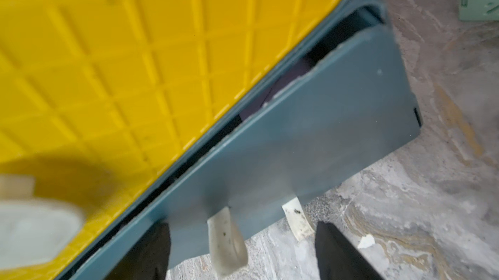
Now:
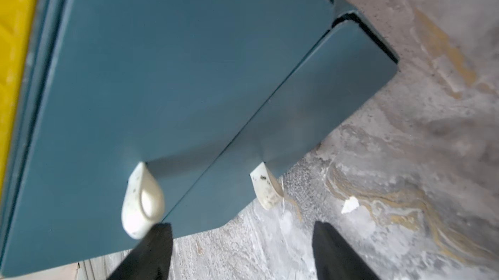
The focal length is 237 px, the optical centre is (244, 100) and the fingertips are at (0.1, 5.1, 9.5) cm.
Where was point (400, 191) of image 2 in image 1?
[413, 236]
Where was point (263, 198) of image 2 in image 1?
[297, 230]
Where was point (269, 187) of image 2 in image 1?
[304, 221]
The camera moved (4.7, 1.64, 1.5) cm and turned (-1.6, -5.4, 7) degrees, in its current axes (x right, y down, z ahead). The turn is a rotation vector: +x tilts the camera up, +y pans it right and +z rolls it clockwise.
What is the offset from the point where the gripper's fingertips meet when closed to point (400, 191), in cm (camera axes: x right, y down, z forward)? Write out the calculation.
Match in image 1: (413, 236)
Lens distortion: small
With the camera's turn undone = (413, 236) rotated by (1.6, 5.4, -7) degrees = (463, 213)
Disparity in x = 463 − 400 = 63 px
Pixels from centre = 463 − 244 = 219 px
Depth = (focal length × move right − pixels from centre × move ahead) / disparity = (237 × 4.7 − 219 × 1.5) / 63 = (1113.9 − 328.5) / 63 = 785.4 / 63 = 12.5 cm
Right of the camera ≈ 8.3 cm
Down from the camera ≈ 4.5 cm
Offset = (right, down, depth) − fingertips = (8.3, 4.5, 12.5) − (0.1, 5.1, 9.5) = (8.2, -0.6, 3.0) cm
Between the fingers? no
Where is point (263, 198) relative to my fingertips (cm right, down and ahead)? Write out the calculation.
Match in image 1: (297, 230)
Lens distortion: small
With the camera's turn undone = (297, 230) rotated by (1.6, 5.4, -7) degrees = (335, 216)
Disparity in x = 335 − 263 = 72 px
Pixels from centre = 335 − 244 = 91 px
Depth = (focal length × move right − pixels from centre × move ahead) / disparity = (237 × 4.7 − 91 × 1.5) / 72 = (1113.9 − 136.5) / 72 = 977.4 / 72 = 13.6 cm
Right of the camera ≈ 1.1 cm
Down from the camera ≈ 5.2 cm
Offset = (right, down, depth) − fingertips = (1.1, 5.2, 13.6) − (0.1, 5.1, 9.5) = (1.0, 0.1, 4.1) cm
Between the fingers? no
